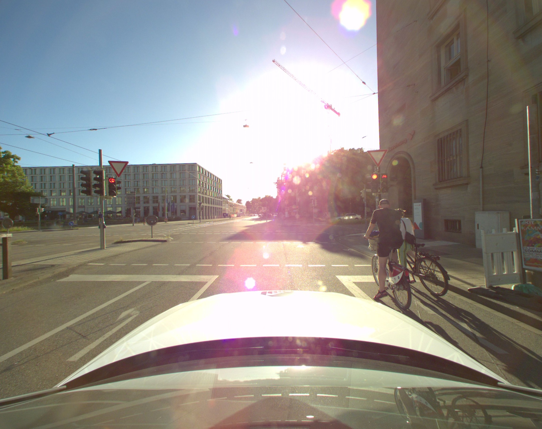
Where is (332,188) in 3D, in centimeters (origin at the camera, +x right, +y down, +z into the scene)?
(1183, -503, 4167)

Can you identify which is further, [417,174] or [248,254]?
[417,174]

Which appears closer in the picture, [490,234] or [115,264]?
[490,234]

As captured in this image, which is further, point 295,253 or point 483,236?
point 295,253

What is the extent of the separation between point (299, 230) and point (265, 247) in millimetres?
9335

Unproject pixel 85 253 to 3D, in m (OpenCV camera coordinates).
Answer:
(-7.60, 1.58, 8.16)

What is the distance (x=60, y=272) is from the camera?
562cm

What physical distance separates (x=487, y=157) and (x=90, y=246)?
18.0 metres

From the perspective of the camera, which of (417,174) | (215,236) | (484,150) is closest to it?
(484,150)

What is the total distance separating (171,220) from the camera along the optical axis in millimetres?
69369

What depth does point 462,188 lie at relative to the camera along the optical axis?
8106mm

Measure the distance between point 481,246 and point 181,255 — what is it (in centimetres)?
846

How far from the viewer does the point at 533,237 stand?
11.5ft

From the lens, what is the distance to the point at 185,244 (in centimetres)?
1067

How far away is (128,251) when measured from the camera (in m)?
8.66

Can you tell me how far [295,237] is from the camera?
13503 millimetres

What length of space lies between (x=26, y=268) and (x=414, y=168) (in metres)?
16.1

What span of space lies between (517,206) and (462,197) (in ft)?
6.20

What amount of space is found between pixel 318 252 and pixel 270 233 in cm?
900

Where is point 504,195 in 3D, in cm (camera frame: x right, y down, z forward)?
(746, -57, 660)

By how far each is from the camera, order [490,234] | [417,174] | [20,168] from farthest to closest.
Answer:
[20,168]
[417,174]
[490,234]

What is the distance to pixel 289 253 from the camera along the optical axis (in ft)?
26.8

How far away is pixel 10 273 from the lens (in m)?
5.52
